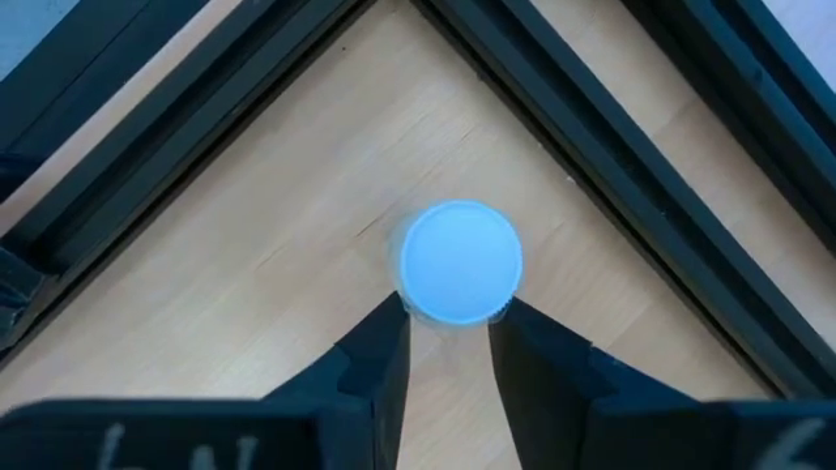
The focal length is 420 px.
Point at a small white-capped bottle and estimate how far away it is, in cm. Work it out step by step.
Position in the image: (460, 261)
Edges: (451, 200), (465, 325)
Size in pixels = √((465 - 451)² + (325 - 200)²) = 126 px
Actual size ≈ 2.5 cm
Depth = focal length × actual size / size in pixels = 420 × 2.5 / 126 = 8.3 cm
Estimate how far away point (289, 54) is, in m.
0.12
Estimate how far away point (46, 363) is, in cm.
14.2
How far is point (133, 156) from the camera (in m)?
0.12
